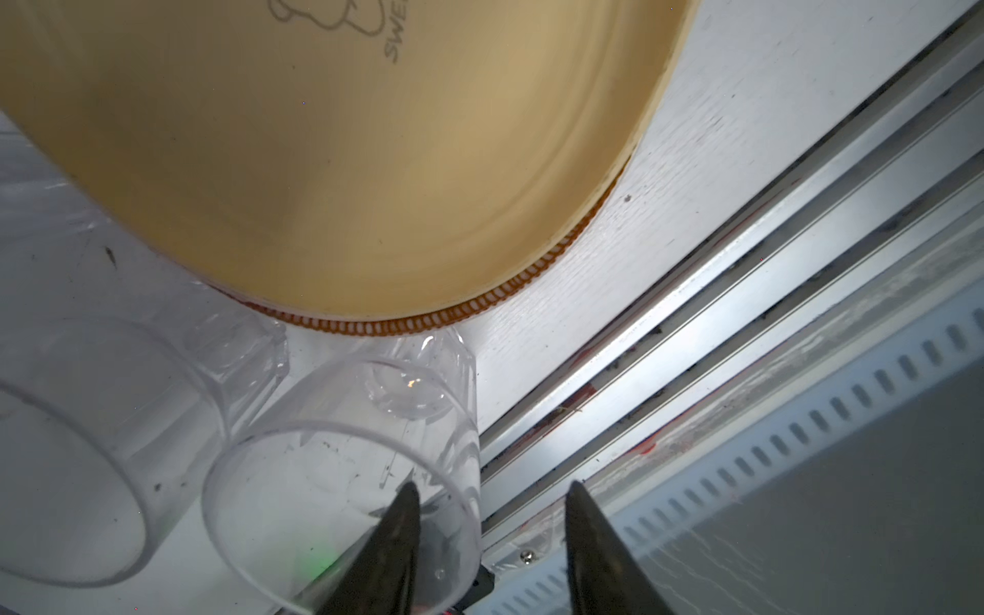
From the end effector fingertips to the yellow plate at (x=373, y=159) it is 11 centimeters.
